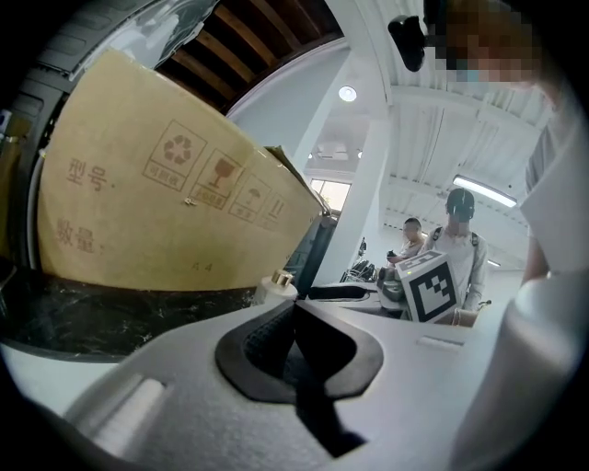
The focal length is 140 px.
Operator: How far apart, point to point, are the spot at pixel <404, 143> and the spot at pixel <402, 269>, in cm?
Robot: distance from the spot at pixel <404, 143> to the spot at pixel <402, 269> is roughly 266.5 cm
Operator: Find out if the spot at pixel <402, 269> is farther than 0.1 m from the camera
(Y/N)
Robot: Y.
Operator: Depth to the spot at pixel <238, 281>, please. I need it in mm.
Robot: The spot at pixel <238, 281> appears at a camera distance of 285 mm.
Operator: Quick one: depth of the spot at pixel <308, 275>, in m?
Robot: The spot at pixel <308, 275> has a depth from the camera of 1.397 m.
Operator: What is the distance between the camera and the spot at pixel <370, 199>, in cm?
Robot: The spot at pixel <370, 199> appears at a camera distance of 118.8 cm.
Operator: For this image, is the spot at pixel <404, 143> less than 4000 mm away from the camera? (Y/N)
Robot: Y.
